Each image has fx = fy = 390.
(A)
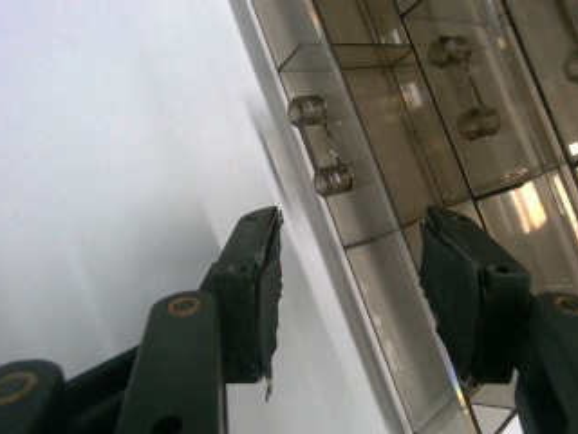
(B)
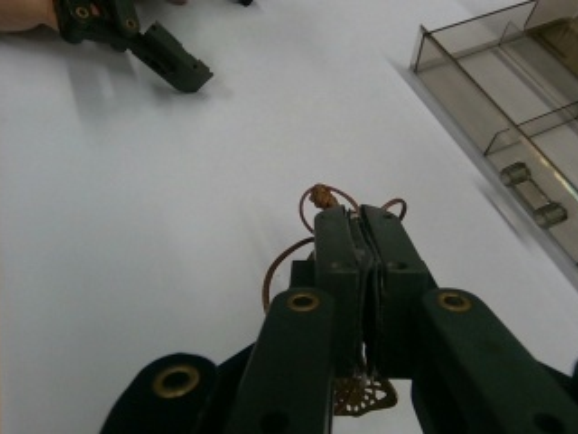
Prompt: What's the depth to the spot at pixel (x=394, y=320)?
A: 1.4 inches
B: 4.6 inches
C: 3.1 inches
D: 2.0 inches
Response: C

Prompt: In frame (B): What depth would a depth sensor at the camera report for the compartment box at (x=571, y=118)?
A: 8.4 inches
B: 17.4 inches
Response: A

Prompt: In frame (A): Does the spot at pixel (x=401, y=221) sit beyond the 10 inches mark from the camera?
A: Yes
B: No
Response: B

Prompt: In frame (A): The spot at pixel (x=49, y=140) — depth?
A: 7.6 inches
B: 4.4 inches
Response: B

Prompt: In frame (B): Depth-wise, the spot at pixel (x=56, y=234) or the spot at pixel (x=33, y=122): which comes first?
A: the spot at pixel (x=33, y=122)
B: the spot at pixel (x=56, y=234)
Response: B

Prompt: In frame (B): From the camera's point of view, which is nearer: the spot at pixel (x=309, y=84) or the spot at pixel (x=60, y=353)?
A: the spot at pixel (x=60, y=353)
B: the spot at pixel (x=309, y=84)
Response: A

